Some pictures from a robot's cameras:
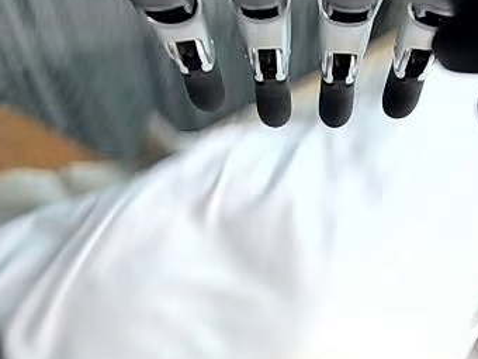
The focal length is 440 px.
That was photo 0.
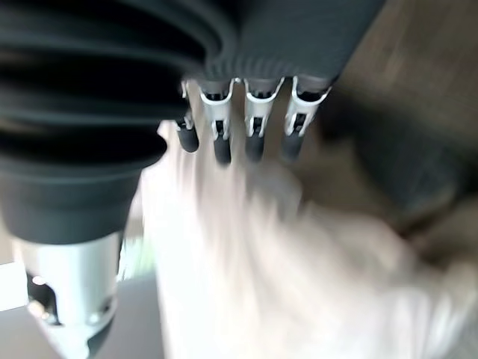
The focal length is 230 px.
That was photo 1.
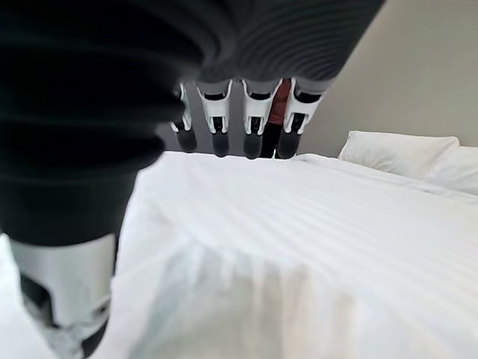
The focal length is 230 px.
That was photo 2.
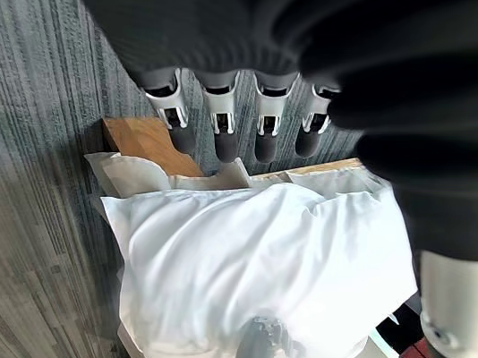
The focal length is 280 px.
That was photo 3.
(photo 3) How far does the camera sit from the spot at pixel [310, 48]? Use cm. ~6.5 cm
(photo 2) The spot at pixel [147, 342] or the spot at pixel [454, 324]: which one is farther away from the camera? the spot at pixel [454, 324]
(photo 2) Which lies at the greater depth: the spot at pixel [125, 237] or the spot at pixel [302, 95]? the spot at pixel [125, 237]
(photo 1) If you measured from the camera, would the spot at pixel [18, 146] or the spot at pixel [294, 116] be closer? the spot at pixel [18, 146]
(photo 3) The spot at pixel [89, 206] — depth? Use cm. ~71.0 cm
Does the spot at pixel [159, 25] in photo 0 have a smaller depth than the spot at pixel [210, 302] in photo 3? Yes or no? yes
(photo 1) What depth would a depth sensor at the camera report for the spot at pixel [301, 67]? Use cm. ~7.3 cm
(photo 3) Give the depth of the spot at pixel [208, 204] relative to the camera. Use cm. ~35.6 cm
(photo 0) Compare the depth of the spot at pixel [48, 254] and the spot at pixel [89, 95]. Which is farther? the spot at pixel [89, 95]
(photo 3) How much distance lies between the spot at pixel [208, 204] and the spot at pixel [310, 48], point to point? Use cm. ~30.2 cm
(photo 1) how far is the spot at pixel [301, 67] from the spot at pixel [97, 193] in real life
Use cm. ~10.2 cm
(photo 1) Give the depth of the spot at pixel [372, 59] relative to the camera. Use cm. ~60.6 cm
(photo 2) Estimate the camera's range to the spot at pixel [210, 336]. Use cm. ~14.7 cm
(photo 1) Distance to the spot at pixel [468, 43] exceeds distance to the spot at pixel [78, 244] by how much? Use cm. ~28.8 cm
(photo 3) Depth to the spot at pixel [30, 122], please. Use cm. ~54.0 cm
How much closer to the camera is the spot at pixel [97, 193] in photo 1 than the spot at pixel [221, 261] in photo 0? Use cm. 23.1 cm
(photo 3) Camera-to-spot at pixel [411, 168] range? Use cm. ~6.4 cm
